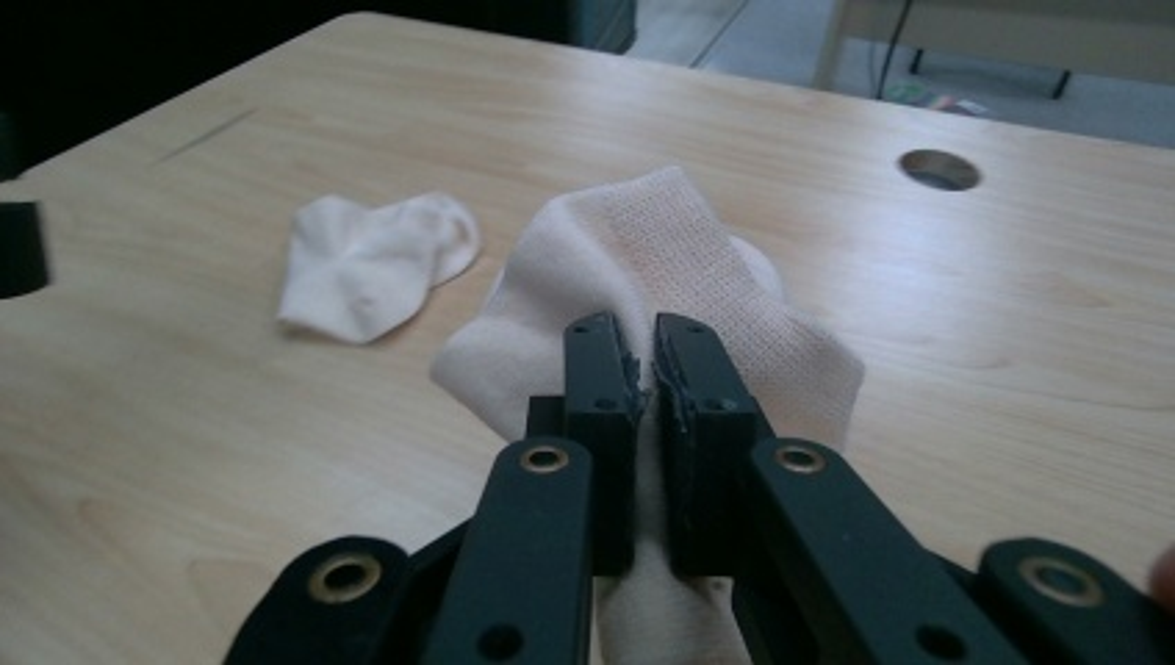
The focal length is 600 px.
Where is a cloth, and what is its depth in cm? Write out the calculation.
Position in the image: (378, 256)
Opposite edges: (289, 268), (466, 268)
Size in the image = 466 − 289 = 177 px
Physical size ≈ 9.2 cm
Depth = focal length × physical size / size in the image = 600 × 9.2 / 177 = 31.2 cm
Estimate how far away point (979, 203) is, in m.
0.350
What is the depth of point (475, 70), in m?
0.491
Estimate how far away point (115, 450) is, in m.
0.247
